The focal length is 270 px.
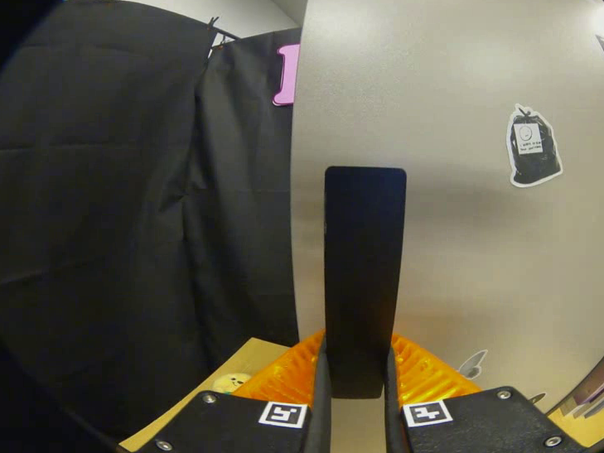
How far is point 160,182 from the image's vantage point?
3.243 ft

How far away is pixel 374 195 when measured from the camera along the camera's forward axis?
0.103 meters

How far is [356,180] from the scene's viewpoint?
0.103 metres

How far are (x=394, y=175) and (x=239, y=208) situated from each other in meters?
1.002

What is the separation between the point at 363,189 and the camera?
0.338ft

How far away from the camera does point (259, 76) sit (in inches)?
40.14

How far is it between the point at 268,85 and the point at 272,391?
1.198 m

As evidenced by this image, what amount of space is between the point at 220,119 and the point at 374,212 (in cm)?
116.7

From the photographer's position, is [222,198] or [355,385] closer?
[355,385]

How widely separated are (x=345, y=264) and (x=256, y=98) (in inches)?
45.31

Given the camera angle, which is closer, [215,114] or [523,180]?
[523,180]

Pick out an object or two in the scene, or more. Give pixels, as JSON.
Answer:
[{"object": "cabinet door", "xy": [486, 158]}, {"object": "black cloth wall", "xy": [113, 201]}, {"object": "wooden tabletop", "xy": [237, 363]}]

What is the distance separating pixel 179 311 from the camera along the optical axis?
104.2cm

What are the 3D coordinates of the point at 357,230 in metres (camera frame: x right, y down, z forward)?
(0.022, 0.002, 0.107)

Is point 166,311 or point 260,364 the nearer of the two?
point 260,364

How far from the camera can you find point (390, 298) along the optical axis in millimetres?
111

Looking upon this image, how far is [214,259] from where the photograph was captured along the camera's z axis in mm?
1100

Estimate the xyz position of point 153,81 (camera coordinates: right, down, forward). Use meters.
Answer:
(-0.681, -0.675, 0.866)
